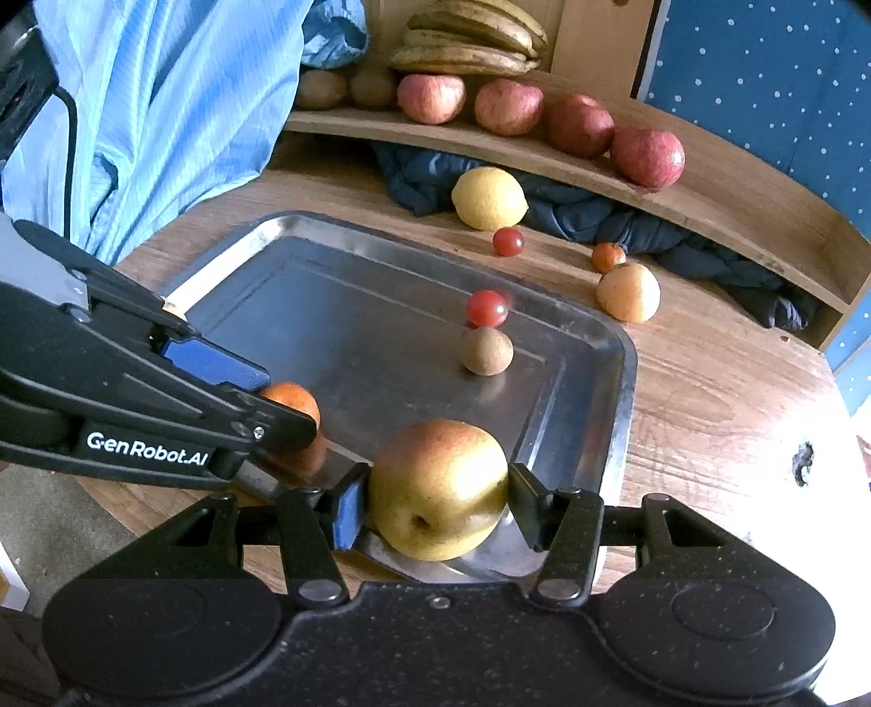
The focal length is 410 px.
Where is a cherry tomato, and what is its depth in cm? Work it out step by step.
Location: (488, 308)
Opposite edges: (466, 307), (508, 309)
Span in pixels = √((508 - 466)² + (309 - 307)²) = 42 px
True span ≈ 2.6 cm
Distance from the camera = focal length · true span / span in pixels = 410 · 2.6 / 42 = 25.4 cm
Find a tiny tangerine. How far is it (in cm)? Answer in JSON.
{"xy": [294, 394], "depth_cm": 18.0}
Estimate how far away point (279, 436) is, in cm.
15.2
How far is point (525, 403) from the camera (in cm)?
22.4
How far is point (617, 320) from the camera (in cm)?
28.2
